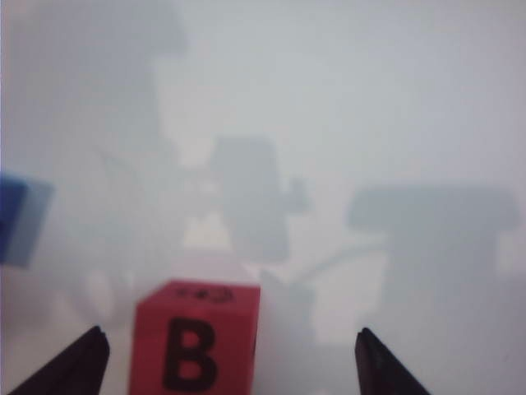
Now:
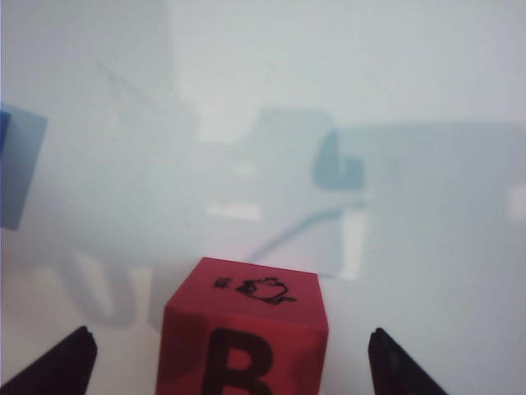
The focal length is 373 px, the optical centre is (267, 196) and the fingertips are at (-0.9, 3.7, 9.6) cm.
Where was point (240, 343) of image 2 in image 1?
[192, 326]
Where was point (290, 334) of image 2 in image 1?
[226, 317]
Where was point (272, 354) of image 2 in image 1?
[214, 334]
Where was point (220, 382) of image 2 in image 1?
[177, 358]
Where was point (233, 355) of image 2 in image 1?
[188, 336]
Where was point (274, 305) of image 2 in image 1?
[219, 303]
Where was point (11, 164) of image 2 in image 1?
[26, 222]
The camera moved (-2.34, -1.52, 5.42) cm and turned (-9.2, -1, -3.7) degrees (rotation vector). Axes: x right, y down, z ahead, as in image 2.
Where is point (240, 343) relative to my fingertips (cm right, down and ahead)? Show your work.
Same point in image 1: (192, 326)
Lens distortion: small
With the camera's turn undone = (192, 326) rotated by (9.2, 1, 3.7) degrees = (196, 257)
Disparity in y = 257 − 343 = -86 px
Pixels from centre = 257 − 196 = 61 px
Depth = (focal length × move down − pixels from centre × move ahead) ÷ disparity = (373 × (-1.52) − 61 × 5.42) ÷ (-86) = (-566.96 − 330.62) ÷ (-86) = -897.58 ÷ (-86) = 10.4 cm
Right of the camera = (x − centre x) × depth ÷ focal length = (240 − 267) × 10.4 ÷ 373 = -0.8 cm
Down from the camera = (y − centre y) × depth ÷ focal length = (343 − 196) × 10.4 ÷ 373 = 4.1 cm
Offset = (right, down, depth) − fingertips = (-0.8, 4.1, 10.4) − (-0.9, 3.7, 9.6) = (0.1, 0.4, 0.8) cm
Between the fingers? maybe
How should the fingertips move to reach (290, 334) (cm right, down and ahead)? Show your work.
Same point in image 1: (226, 317)
Lens distortion: small
With the camera's turn undone = (226, 317) rotated by (9.2, 1, 3.7) degrees = (228, 251)
Disparity in y = 251 − 334 = -83 px
Pixels from centre = 251 − 196 = 55 px
Depth = (focal length × move down − pixels from centre × move ahead) ÷ disparity = (373 × (-1.52) − 55 × 5.42) ÷ (-83) = (-566.96 − 298.1) ÷ (-83) = -865.06 ÷ (-83) = 10.4 cm
Right of the camera = (x − centre x) × depth ÷ focal length = (290 − 267) × 10.4 ÷ 373 = 0.6 cm
Down from the camera = (y − centre y) × depth ÷ focal length = (334 − 196) × 10.4 ÷ 373 = 3.8 cm
Offset = (right, down, depth) − fingertips = (0.6, 3.8, 10.4) − (-0.9, 3.7, 9.6) = (1.5, 0.1, 0.8) cm
Between the fingers? maybe
